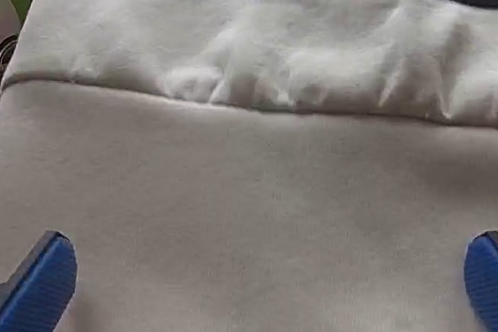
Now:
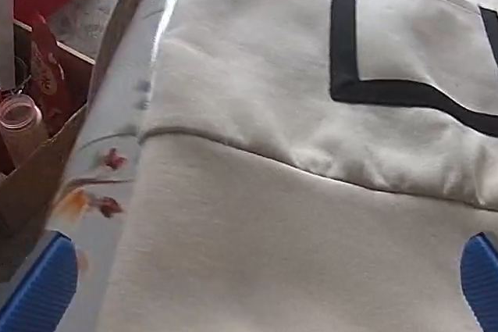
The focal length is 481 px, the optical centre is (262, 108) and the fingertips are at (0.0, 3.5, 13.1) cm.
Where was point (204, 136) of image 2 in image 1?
[48, 78]
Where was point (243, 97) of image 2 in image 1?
[109, 18]
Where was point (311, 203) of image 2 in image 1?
[171, 145]
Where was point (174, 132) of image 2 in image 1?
[19, 80]
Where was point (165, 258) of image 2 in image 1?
out of view
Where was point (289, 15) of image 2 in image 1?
out of view
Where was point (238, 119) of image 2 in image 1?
[95, 47]
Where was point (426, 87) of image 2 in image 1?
out of view
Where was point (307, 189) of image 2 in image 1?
[169, 125]
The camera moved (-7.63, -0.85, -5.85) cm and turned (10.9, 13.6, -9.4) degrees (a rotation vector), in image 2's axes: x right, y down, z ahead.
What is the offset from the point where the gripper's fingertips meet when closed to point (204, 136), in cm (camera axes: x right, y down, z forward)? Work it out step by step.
Same point in image 1: (48, 78)
Lens distortion: significant, but it mostly cancels in the depth
With the camera's turn undone = (48, 78) rotated by (-10.9, -13.6, 9.4) degrees = (-106, 122)
Disparity in x = -106 - 204 = -310 px
Pixels from centre = -106 - 262 = -368 px
Depth = (focal length * move right - pixels from centre * move ahead) / disparity = (481 * (-7.63) - (-368) * (-5.85)) / (-310) = (-3670.03 - 2152.8) / (-310) = -5822.83 / (-310) = 18.8 cm
Right of the camera = (x - centre x) * depth / focal length = (204 - 262) * 18.8 / 481 = -2.3 cm
Down from the camera = (y - centre y) * depth / focal length = (136 - 108) * 18.8 / 481 = 1.1 cm
From the fingertips = (right, down, depth) - fingertips = (-2.3, 1.1, 18.8) - (0.0, 3.5, 13.1) = (-2.3, -2.4, 5.7) cm
Would the fingertips close on that exact spot? no
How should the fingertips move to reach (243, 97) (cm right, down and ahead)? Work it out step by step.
Same point in image 1: (109, 18)
Lens distortion: small
With the camera's turn undone = (109, 18) rotated by (-10.9, -13.6, 9.4) degrees = (-13, 70)
Disparity in x = -13 - 243 = -256 px
Pixels from centre = -13 - 262 = -275 px
Depth = (focal length * move right - pixels from centre * move ahead) / disparity = (481 * (-7.63) - (-275) * (-5.85)) / (-256) = (-3670.03 - 1608.75) / (-256) = -5278.78 / (-256) = 20.6 cm
Right of the camera = (x - centre x) * depth / focal length = (243 - 262) * 20.6 / 481 = -0.8 cm
Down from the camera = (y - centre y) * depth / focal length = (97 - 108) * 20.6 / 481 = -0.5 cm
From the fingertips = (right, down, depth) - fingertips = (-0.8, -0.5, 20.6) - (0.0, 3.5, 13.1) = (-0.8, -4.0, 7.5) cm
Would the fingertips close on that exact spot? no
